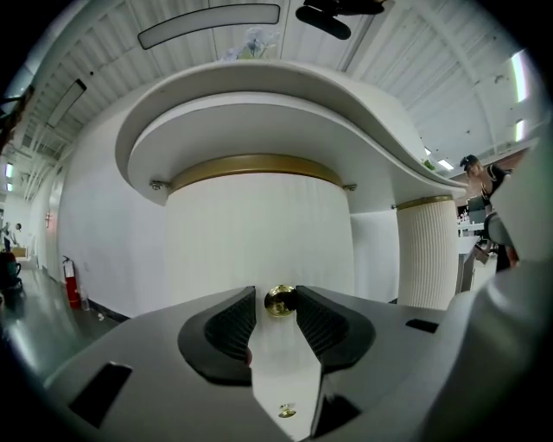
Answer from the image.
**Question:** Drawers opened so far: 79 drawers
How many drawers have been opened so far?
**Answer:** So far, 79 drawers have been opened.

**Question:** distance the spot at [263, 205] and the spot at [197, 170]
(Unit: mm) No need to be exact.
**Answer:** 90 millimetres

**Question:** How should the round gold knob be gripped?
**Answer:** Center the jaws around the knob and close them gently so it doesn't slip or get scratched.

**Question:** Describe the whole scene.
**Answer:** A gripper with black ribbed fingers faces a curved white counter or cabinet with gold trim in a bright indoor space. A red fire extinguisher stands by the wall on the left, and a person in a dark cap is on the right. The white ceiling has long lights and exposed beams.

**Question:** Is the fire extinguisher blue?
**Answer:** No, it's red.

